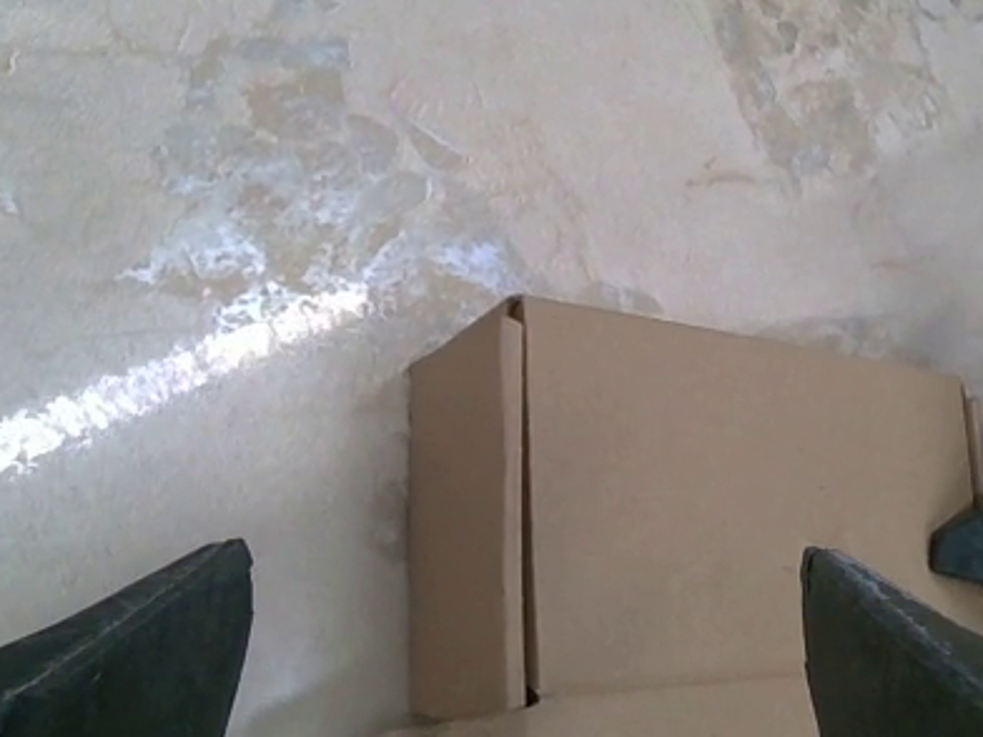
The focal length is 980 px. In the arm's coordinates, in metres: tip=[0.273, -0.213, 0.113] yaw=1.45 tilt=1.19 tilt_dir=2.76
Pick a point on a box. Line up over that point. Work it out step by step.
Box: at (628, 477)
Going straight down, the gripper lands at: (295, 604)
Gap right in the picture ≈ 0.062 m
Gap up in the picture ≈ 0.030 m
Picture right, in the arm's axes = (cos(yaw), sin(yaw)) = (cos(1.45), sin(1.45)) = (0.121, 0.993)
Picture up, in the arm's axes = (-sin(yaw), cos(yaw)) = (-0.993, 0.121)
Move = gap right × picture right + gap up × picture up = 0.062 × (0.121, 0.993) + 0.030 × (-0.993, 0.121) = (-0.022, 0.065) m
Goal = tip + move = (0.273, -0.213) + (-0.022, 0.065) = (0.251, -0.148) m
Distance to move = √((-0.022)² + 0.065²) = 0.069 m
Lined up before moving (within 0.02 m)? 0.069 ≥ 0.02, so no
